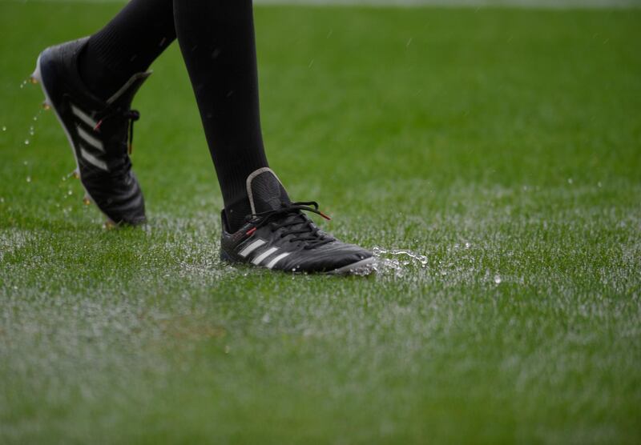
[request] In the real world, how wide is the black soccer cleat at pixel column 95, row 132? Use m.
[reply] 0.104 m.
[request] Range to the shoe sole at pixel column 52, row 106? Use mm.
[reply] 1799 mm.
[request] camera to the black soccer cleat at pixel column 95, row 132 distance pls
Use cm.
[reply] 178.2 cm.
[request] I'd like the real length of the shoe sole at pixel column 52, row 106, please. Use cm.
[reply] 25.9 cm.
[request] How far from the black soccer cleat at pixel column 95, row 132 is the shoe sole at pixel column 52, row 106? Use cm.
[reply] 7.7 cm.
